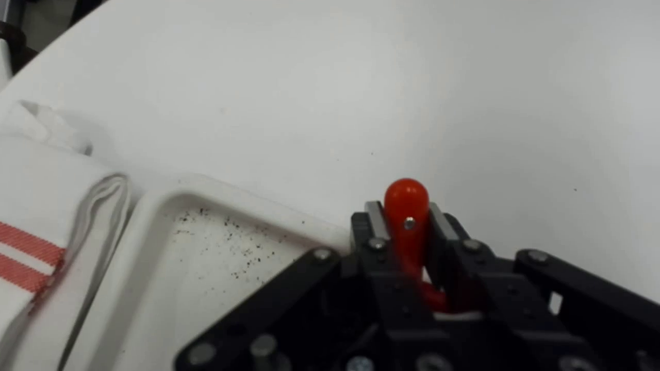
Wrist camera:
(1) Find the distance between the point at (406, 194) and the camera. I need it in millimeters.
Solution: 155 mm
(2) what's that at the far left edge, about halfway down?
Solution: It's a folded white cloth with red stripes.
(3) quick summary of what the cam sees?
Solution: Black gripper fingers around a shiny red round-ended object, over a white table with a white tray with dark specks in it and a red-striped white cloth to the left.
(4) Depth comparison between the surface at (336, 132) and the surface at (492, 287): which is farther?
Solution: the surface at (336, 132)
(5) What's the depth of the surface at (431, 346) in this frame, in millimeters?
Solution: 78 mm
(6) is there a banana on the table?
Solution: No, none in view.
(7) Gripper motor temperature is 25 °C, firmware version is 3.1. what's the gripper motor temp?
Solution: The gripper motor is at 25 °C.
